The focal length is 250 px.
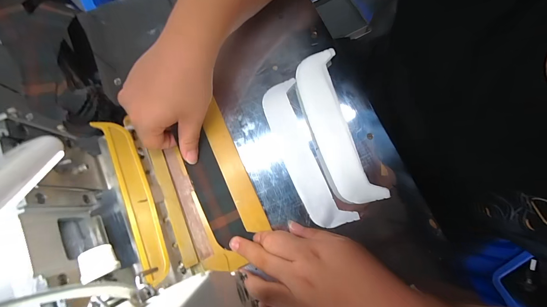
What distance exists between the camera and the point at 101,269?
151 millimetres

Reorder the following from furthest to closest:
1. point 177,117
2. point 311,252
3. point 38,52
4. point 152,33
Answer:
1. point 152,33
2. point 38,52
3. point 177,117
4. point 311,252

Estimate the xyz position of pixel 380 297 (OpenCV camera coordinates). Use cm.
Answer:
(9.1, 12.2, 21.2)

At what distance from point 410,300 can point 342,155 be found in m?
0.16

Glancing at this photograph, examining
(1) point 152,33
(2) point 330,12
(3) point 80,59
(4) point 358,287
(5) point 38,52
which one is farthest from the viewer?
(2) point 330,12

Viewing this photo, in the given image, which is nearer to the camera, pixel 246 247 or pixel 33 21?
pixel 246 247

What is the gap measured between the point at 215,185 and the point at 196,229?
56 millimetres

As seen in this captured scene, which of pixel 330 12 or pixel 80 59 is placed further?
pixel 330 12

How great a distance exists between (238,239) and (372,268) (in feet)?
0.47

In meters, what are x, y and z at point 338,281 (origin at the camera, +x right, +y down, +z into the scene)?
(0.057, 0.113, 0.220)

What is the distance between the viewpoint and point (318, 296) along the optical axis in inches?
8.72

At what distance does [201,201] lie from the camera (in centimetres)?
29.9

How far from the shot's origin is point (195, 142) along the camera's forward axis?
11.65 inches

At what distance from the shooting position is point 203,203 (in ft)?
0.98

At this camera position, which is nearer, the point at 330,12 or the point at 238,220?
the point at 238,220

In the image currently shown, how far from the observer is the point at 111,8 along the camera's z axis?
0.35 metres

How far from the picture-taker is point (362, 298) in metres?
0.21

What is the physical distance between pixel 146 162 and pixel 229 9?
19.7cm

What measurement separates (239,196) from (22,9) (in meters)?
0.36

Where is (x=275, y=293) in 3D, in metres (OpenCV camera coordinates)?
(0.002, 0.134, 0.239)

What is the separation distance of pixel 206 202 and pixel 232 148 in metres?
0.07

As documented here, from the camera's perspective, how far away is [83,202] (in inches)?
9.90

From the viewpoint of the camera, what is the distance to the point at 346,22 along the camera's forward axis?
1040 millimetres
